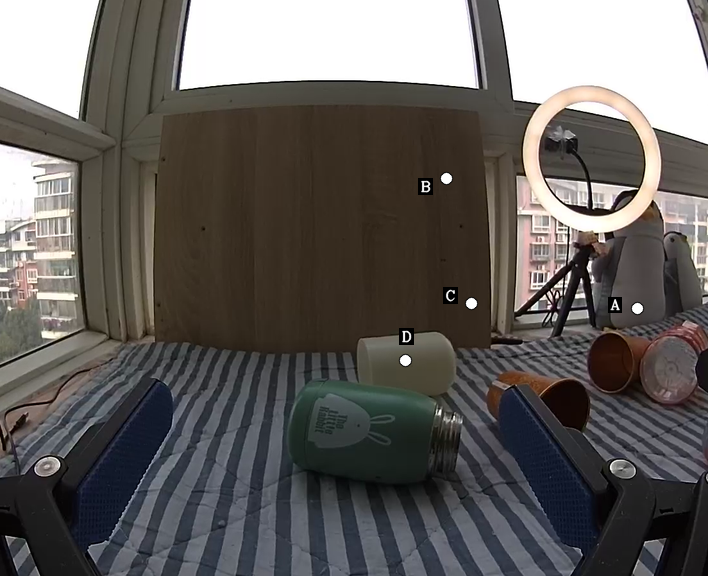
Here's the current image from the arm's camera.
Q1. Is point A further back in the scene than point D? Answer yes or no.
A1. yes

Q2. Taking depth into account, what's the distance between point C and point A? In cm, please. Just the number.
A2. 37

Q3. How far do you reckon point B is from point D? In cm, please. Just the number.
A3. 34

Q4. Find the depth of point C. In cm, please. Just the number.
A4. 62

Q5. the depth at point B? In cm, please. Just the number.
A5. 61

